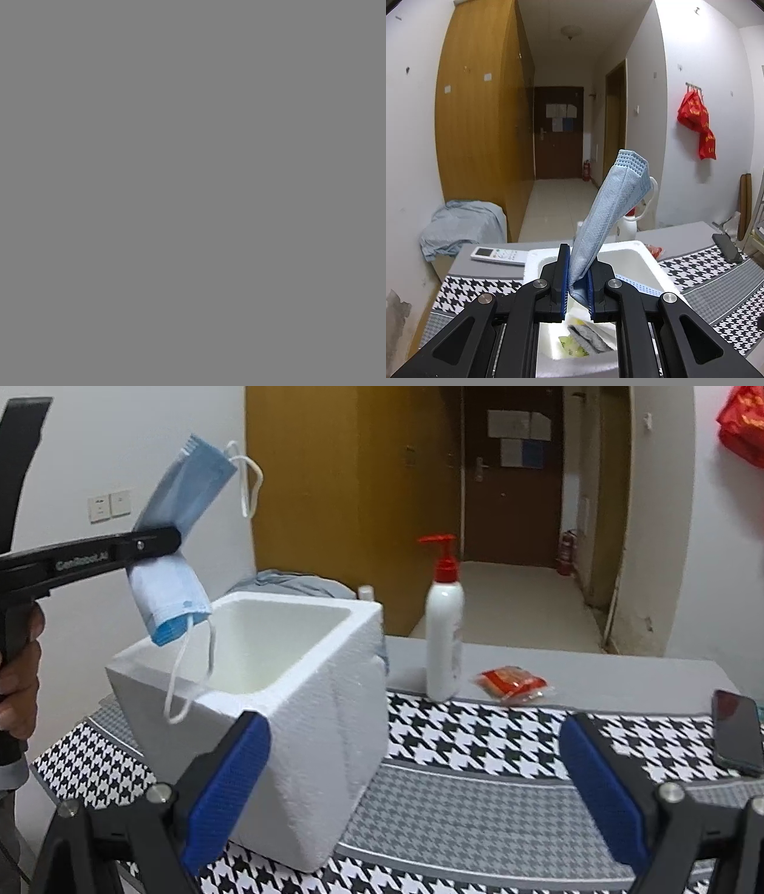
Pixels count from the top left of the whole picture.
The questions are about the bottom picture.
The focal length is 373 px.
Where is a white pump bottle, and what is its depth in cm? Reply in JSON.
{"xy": [444, 635], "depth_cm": 41.9}
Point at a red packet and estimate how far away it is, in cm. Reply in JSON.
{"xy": [510, 683], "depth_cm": 44.7}
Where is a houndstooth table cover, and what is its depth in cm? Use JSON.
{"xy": [474, 883], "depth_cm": 22.3}
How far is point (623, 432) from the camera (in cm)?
211.9
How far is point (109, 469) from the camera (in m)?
0.849
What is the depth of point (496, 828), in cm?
27.2
